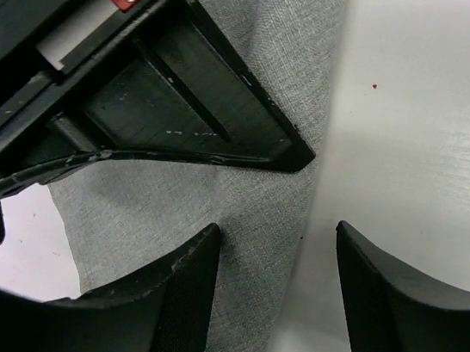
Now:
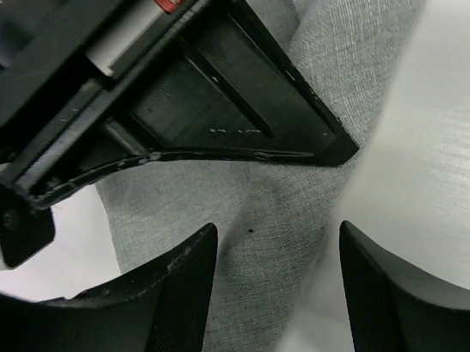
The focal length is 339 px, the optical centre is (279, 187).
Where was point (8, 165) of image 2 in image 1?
out of view
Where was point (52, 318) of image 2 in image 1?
on the gripper
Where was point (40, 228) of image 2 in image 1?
moved
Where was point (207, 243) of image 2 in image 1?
on the gripper
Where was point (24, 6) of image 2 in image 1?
out of view
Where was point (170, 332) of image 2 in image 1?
on the gripper
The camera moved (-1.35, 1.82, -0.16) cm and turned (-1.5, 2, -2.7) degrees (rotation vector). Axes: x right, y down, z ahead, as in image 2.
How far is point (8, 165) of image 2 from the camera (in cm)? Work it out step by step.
Same point in image 1: out of view, so can't triangulate
Depth by eye ~ 10.6 cm
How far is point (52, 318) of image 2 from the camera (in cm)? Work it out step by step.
Same point in image 1: it moves with the camera, so can't triangulate
Depth by eye ~ 4.5 cm
